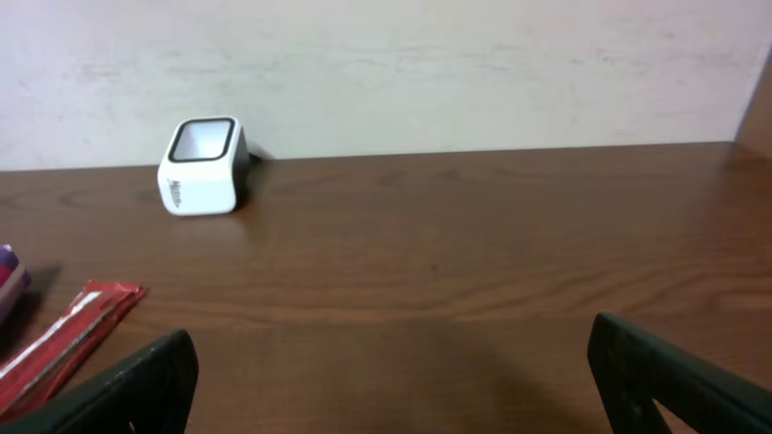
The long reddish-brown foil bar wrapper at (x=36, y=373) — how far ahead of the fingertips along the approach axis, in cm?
Roughly 12.3 cm.
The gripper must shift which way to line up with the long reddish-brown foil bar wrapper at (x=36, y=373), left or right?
Should be left.
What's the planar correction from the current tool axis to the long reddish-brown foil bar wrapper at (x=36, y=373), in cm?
Move 23.7 cm left and 13.7 cm down.
